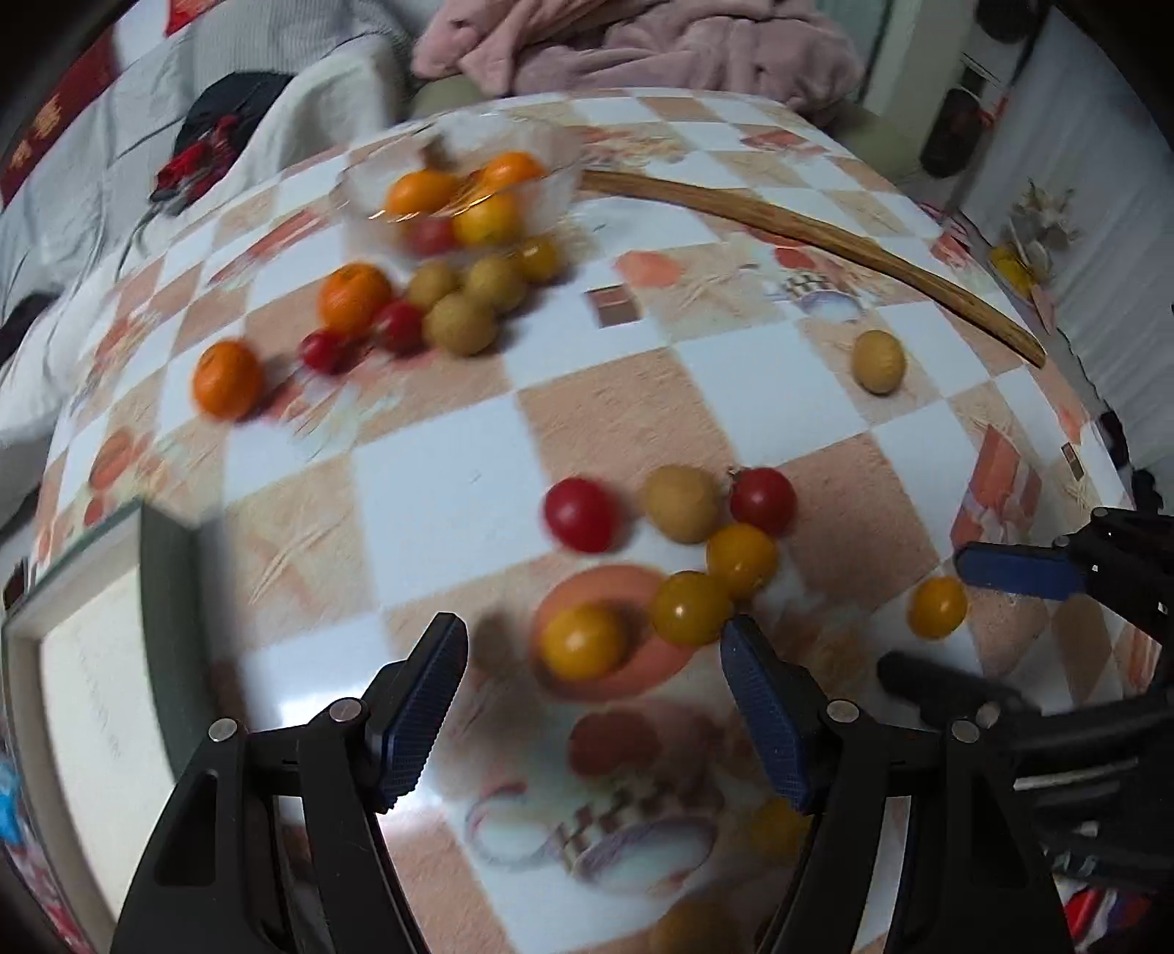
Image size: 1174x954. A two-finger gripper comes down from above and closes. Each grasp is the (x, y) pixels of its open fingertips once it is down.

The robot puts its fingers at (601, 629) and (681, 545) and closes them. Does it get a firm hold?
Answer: No

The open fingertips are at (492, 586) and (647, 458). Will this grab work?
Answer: No

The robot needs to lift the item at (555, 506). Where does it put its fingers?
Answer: [[544, 561], [610, 489]]

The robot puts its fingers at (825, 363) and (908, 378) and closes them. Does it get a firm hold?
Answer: Yes

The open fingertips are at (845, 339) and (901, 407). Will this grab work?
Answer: Yes

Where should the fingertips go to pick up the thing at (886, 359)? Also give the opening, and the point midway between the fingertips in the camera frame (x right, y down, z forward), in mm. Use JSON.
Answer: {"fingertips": [[829, 338], [909, 409]], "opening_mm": 48, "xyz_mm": [124, -57, 168]}

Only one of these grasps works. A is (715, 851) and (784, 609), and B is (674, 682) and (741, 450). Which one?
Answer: B

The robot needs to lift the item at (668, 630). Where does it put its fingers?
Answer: [[627, 458], [776, 619]]

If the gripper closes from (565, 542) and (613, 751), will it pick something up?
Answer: No

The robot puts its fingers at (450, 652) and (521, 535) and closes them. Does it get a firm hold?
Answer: No

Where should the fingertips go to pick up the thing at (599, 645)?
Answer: [[546, 708], [613, 582]]

